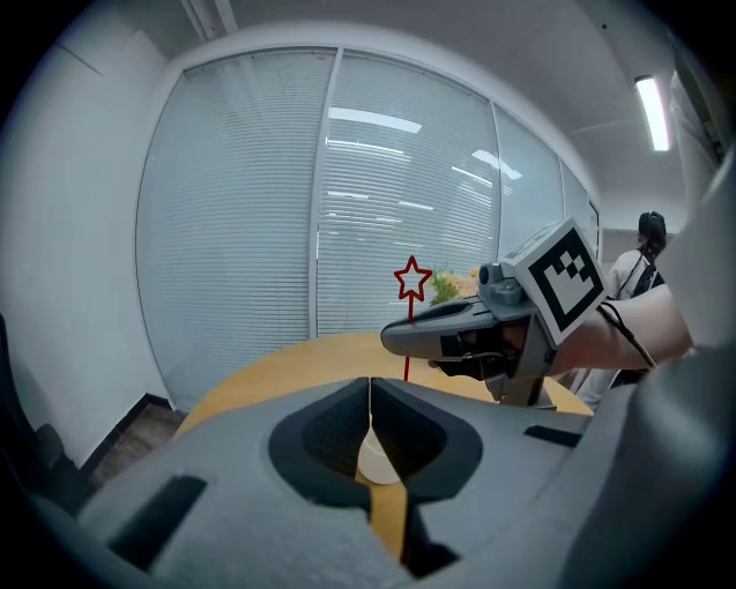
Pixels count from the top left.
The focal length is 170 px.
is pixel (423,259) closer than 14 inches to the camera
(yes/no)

No

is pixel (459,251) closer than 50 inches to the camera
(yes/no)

Yes

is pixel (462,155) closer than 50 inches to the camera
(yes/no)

Yes

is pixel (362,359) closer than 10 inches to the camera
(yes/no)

No

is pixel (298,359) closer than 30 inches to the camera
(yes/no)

Yes

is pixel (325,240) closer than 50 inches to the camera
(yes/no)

Yes

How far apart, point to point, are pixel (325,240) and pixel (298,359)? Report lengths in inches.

19.9 inches

